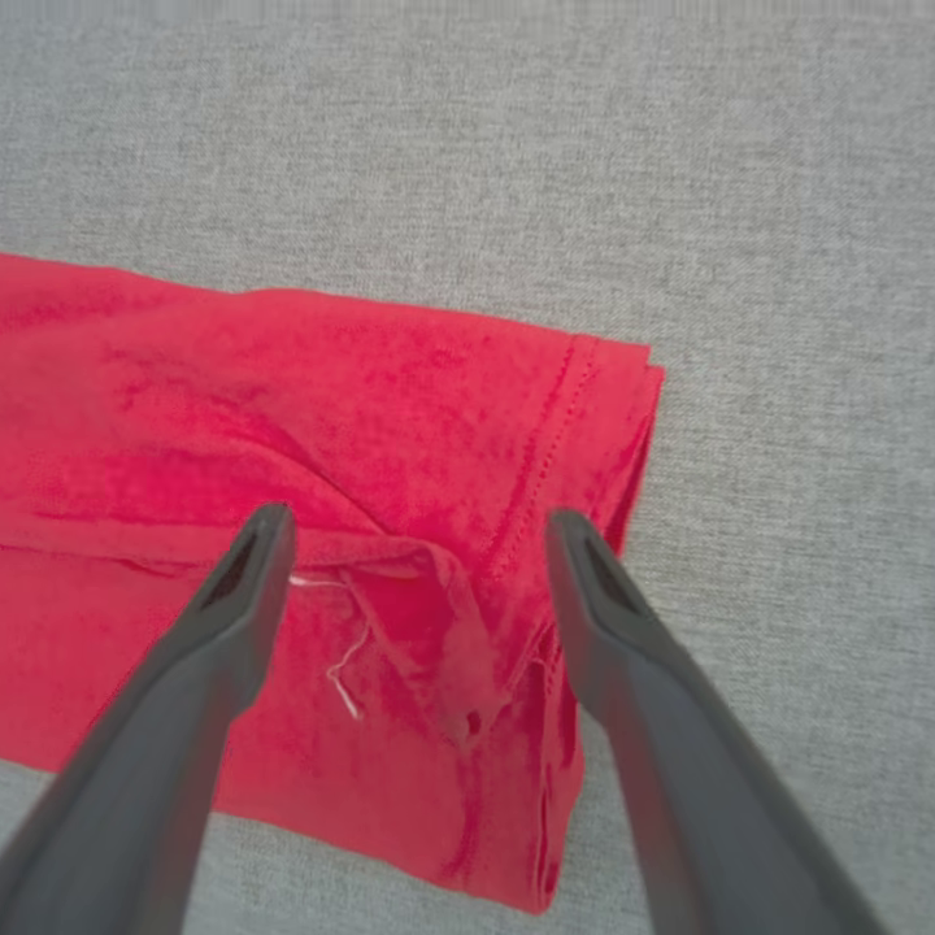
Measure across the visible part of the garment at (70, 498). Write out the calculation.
Physical size ≈ 13.7 cm
Opposite edges: (20, 761), (114, 270)
Size in the image = sqrt((114 - 20)^2 + (761 - 270)^2) = 500 px
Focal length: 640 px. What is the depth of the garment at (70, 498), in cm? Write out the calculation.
Distance from the camera = focal length * physical size / size in the image = 640 * 13.7 / 500 = 17.5 cm
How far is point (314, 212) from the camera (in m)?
0.166
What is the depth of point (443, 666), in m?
0.146
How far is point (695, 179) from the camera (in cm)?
15.1
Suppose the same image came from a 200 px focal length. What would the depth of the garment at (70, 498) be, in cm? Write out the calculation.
Distance from the camera = focal length * physical size / size in the image = 200 * 13.7 / 500 = 5.5 cm
